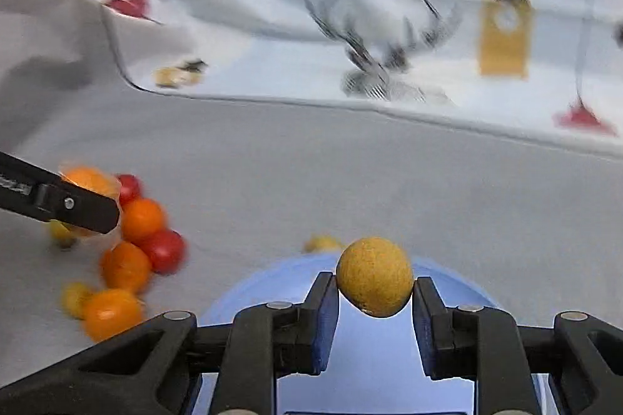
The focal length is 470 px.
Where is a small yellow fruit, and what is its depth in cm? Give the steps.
Location: (372, 269)
Edges: (353, 304), (399, 247)
Apparent size = sqrt((399 - 353)^2 + (304 - 247)^2) = 73 px
Actual size ≈ 2.2 cm
Distance from the camera = focal length * actual size / apparent size = 470 * 2.2 / 73 = 14.2 cm
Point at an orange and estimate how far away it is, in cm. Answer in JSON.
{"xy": [111, 311], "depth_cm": 25.3}
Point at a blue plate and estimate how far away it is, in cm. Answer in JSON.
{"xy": [375, 374], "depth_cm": 25.9}
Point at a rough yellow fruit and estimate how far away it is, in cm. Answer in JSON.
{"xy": [316, 244], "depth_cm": 33.0}
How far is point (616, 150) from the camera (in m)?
0.453
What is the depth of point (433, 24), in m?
0.548
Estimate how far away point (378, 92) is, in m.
0.520
